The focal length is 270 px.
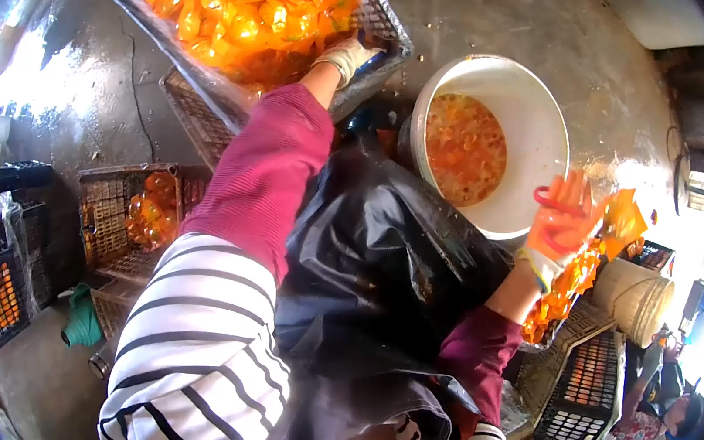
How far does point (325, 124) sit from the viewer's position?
284 mm

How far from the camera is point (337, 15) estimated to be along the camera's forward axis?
0.385 meters

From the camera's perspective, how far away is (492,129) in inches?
22.35

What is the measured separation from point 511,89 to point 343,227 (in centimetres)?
45.4

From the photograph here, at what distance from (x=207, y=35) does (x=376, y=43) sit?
29.3 centimetres

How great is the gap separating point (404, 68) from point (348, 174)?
1.792ft

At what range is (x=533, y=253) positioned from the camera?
0.280 meters

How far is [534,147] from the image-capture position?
1.530 feet

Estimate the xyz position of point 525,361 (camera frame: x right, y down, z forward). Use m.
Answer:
(0.739, 0.601, 0.845)

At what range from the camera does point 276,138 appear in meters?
0.231

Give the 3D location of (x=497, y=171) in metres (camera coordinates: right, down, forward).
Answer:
(0.359, -0.121, 0.589)

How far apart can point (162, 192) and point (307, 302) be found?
600 millimetres

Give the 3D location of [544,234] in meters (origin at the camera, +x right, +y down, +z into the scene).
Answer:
(0.257, 0.019, 0.291)

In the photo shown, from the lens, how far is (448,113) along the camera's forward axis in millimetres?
567

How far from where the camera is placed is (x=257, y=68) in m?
0.411

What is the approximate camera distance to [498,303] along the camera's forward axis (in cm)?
29.8

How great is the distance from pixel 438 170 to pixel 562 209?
31.4 centimetres
